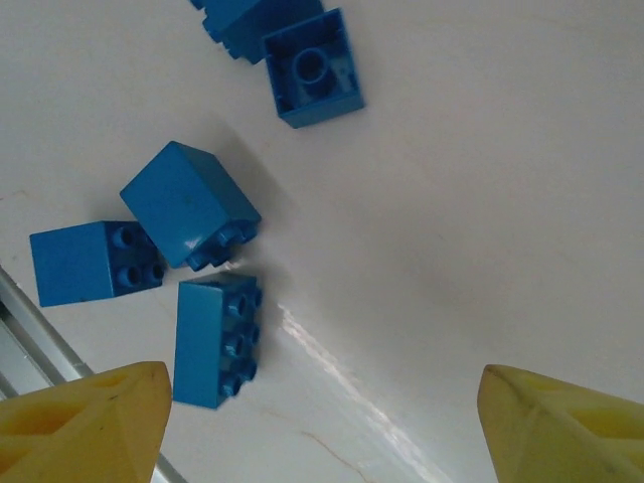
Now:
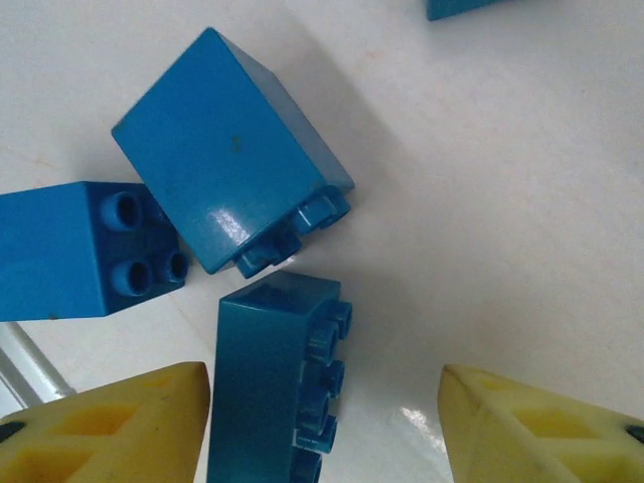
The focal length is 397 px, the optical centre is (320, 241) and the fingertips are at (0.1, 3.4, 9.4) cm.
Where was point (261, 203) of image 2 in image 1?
[199, 230]
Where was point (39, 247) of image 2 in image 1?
[76, 259]
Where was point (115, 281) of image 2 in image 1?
[120, 277]
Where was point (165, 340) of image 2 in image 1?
[148, 318]
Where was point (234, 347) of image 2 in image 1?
[188, 309]
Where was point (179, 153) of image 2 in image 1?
[157, 205]
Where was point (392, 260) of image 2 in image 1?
[285, 263]
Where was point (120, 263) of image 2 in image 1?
[123, 267]
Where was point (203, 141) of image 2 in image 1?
[169, 199]
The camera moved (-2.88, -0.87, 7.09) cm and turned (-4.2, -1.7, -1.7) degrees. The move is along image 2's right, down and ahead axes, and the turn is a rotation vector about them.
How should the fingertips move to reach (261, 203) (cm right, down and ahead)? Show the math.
Match in image 1: (199, 230)
Lens distortion: small
With the camera's turn undone = (199, 230) rotated by (4.2, 1.7, 1.7) degrees = (212, 198)
Disparity in x = 212 - 261 = -49 px
Pixels from centre = 212 - 320 = -108 px
Depth = (focal length × move right - pixels from centre × move ahead) / disparity = (397 × (-2.88) - (-108) × 7.09) / (-49) = (-1143.36 - (-765.72)) / (-49) = -377.64 / (-49) = 7.7 cm
Right of the camera = (x - centre x) × depth / focal length = (261 - 320) × 7.7 / 397 = -1.1 cm
Down from the camera = (y - centre y) × depth / focal length = (203 - 241) × 7.7 / 397 = -0.7 cm
From the fingertips = (right, down, depth) - fingertips = (-1.1, -0.7, 7.7) - (0.1, 3.4, 9.4) = (-1.2, -4.1, -1.7) cm
Between the fingers? no
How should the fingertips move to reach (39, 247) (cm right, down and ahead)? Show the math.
Match in image 1: (76, 259)
Lens distortion: small
With the camera's turn undone = (76, 259) rotated by (4.2, 1.7, 1.7) degrees = (92, 223)
Disparity in x = 92 - 39 = 53 px
Pixels from centre = 92 - 320 = -228 px
Depth = (focal length × move right - pixels from centre × move ahead) / disparity = (397 × (-2.88) - (-228) × 7.09) / 53 = (-1143.36 - (-1616.52)) / 53 = 473.16 / 53 = 8.9 cm
Right of the camera = (x - centre x) × depth / focal length = (39 - 320) × 8.9 / 397 = -6.3 cm
Down from the camera = (y - centre y) × depth / focal length = (247 - 241) × 8.9 / 397 = 0.1 cm
From the fingertips = (right, down, depth) - fingertips = (-6.3, 0.1, 8.9) - (0.1, 3.4, 9.4) = (-6.4, -3.3, -0.5) cm
Between the fingers? no
